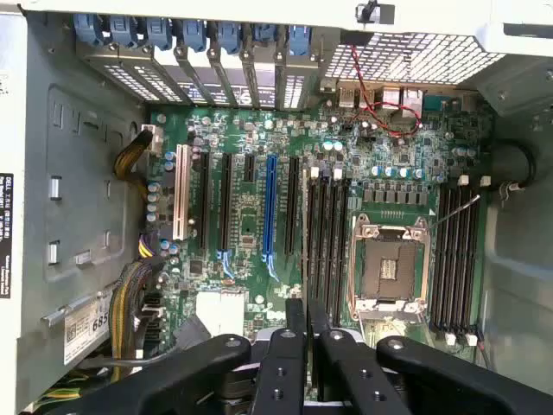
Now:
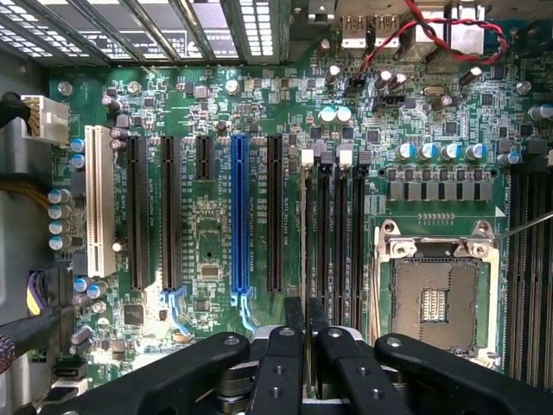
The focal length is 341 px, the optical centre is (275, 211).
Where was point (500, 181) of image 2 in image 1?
[433, 192]
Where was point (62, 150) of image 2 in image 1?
[157, 157]
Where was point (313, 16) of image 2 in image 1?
[323, 89]
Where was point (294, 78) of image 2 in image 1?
[308, 121]
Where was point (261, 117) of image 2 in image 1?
[286, 144]
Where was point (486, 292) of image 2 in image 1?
[421, 262]
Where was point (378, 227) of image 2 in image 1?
[355, 218]
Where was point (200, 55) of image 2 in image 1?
[250, 103]
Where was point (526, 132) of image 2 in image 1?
[450, 163]
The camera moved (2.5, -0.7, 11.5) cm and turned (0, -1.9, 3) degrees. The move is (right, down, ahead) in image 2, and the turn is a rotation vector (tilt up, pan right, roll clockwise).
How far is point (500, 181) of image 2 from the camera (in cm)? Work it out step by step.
Same point in image 1: (433, 192)
Lens distortion: small
Without the rotation = (433, 192) rotated by (0, 1.9, -3) degrees = (446, 183)
Disparity in x = 446 − 500 = -54 px
Pixels from centre = 446 − 275 = 171 px
Depth = (focal length × move right − pixels from centre × move ahead) ÷ disparity = (341 × 2.5 − 171 × 11.5) ÷ (-54) = (852.5 − 1966.5) ÷ (-54) = -1114 ÷ (-54) = 20.6 cm
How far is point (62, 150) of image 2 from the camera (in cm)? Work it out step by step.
Same point in image 1: (157, 157)
Lens distortion: small
Without the rotation = (157, 157) rotated by (0, 1.9, -3) degrees = (167, 163)
Disparity in x = 167 − 62 = 105 px
Pixels from centre = 167 − 275 = -108 px
Depth = (focal length × move right − pixels from centre × move ahead) ÷ disparity = (341 × 2.5 − (-108) × 11.5) ÷ 105 = (852.5 − (-1242)) ÷ 105 = 2094.5 ÷ 105 = 19.9 cm
